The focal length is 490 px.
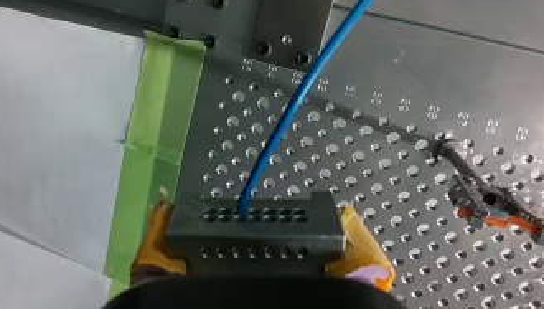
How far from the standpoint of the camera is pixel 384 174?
0.374m

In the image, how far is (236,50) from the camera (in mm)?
376

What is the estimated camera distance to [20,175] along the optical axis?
437 millimetres

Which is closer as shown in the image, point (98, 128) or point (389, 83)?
point (389, 83)

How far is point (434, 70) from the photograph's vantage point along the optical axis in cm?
35.5

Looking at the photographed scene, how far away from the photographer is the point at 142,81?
0.395m

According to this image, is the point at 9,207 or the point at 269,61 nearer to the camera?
the point at 269,61

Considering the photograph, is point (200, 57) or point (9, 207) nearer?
point (200, 57)

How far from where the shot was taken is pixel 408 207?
1.233 feet

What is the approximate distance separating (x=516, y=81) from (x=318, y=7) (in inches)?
5.67

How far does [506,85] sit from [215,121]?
21.0 cm

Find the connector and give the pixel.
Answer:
(256,227)

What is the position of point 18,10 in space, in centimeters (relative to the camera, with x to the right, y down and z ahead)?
(-21.1, -11.9, 40.5)

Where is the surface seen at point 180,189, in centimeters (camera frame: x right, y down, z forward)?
(-7.6, 2.9, 40.6)

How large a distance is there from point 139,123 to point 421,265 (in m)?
0.247

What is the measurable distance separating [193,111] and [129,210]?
0.105 metres

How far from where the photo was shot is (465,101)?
355 millimetres

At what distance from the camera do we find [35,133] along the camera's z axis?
42.5 centimetres
